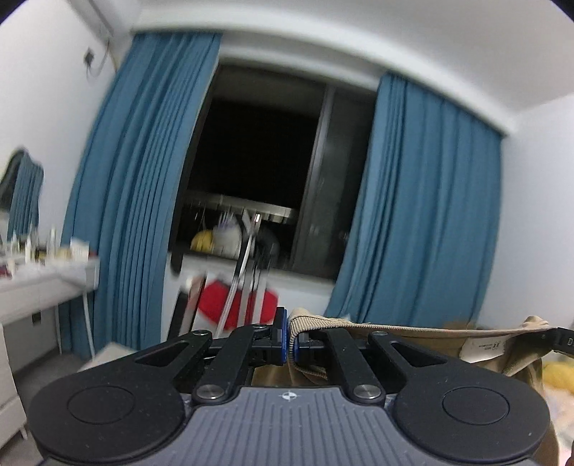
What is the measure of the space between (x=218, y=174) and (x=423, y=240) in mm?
1598

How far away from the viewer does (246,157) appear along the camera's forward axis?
1.922m

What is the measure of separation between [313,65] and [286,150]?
0.771 m

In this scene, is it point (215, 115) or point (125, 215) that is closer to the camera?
point (125, 215)

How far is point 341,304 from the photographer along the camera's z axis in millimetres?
1709

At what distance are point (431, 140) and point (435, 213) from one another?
569mm

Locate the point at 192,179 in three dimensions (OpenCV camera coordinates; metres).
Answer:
(-0.775, -0.553, 1.904)

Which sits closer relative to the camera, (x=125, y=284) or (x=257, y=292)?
(x=257, y=292)

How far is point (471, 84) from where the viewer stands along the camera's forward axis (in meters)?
1.535

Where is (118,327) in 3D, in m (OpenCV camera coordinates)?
(-1.234, 0.538, 1.537)

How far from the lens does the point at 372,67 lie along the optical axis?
1658mm

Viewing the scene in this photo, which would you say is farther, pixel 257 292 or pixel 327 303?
pixel 327 303

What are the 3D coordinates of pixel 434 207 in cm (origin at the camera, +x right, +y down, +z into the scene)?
(103.4, -32.3, 173.9)

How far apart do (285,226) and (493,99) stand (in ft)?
7.177

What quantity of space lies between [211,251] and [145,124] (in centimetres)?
104.8

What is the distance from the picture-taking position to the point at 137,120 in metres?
1.529

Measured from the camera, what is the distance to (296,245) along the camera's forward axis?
187.0 centimetres

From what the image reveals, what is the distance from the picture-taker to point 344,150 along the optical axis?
188.2 cm

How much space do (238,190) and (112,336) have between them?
4.749 ft

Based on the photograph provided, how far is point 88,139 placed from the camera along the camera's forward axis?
4.785ft

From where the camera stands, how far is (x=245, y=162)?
1.924 m
